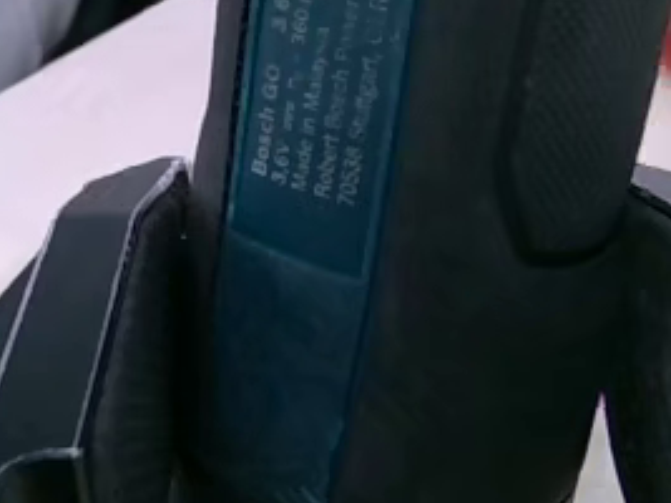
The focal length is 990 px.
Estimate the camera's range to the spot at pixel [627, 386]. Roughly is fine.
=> 80 mm
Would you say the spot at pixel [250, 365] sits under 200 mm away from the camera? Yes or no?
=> yes
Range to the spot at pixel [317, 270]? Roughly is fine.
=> 74 mm
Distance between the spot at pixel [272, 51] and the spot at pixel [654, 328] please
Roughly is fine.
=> 35 mm
